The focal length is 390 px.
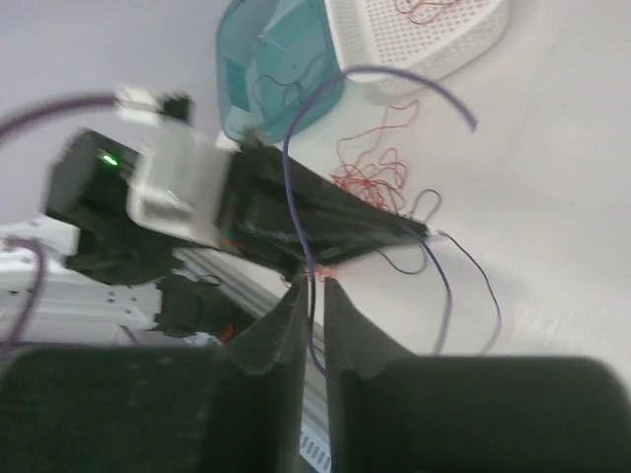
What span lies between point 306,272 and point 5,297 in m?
0.339

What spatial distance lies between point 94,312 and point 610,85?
674mm

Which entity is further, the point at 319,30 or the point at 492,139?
the point at 319,30

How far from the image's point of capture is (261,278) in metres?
0.655

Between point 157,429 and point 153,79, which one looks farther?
point 153,79

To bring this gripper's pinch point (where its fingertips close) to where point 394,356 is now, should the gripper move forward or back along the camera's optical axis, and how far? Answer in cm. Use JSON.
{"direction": "back", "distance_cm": 7.7}

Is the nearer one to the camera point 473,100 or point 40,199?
point 473,100

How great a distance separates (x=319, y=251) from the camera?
0.858 feet

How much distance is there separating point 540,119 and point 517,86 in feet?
0.198

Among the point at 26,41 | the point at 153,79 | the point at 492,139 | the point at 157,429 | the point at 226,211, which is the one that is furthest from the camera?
the point at 153,79

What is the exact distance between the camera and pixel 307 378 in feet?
0.274

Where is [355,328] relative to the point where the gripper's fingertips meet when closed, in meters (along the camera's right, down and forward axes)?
(0.010, 0.004, -0.059)

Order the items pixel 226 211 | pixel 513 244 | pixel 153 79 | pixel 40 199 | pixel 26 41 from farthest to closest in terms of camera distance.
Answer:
pixel 153 79, pixel 40 199, pixel 26 41, pixel 513 244, pixel 226 211

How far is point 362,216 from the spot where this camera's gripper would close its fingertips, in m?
0.105

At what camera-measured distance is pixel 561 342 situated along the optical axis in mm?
394

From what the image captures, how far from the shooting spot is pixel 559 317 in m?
0.401

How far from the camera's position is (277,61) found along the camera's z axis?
793 mm

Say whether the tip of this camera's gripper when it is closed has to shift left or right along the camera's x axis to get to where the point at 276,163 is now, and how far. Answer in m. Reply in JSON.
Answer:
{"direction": "left", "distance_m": 0.023}

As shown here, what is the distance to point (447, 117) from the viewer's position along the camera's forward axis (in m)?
0.538

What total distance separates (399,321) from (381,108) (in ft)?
1.088

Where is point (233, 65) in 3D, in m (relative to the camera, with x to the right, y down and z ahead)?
(-0.174, -0.352, 0.793)

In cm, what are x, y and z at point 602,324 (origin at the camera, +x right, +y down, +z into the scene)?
(28.6, 9.0, 37.9)

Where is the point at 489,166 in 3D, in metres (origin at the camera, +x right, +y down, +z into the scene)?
(0.219, -0.089, 0.487)

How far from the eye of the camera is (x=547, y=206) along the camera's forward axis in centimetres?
43.7

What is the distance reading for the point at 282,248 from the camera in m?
0.248

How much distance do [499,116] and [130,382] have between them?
55.5 centimetres

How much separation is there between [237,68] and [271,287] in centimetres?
47.4
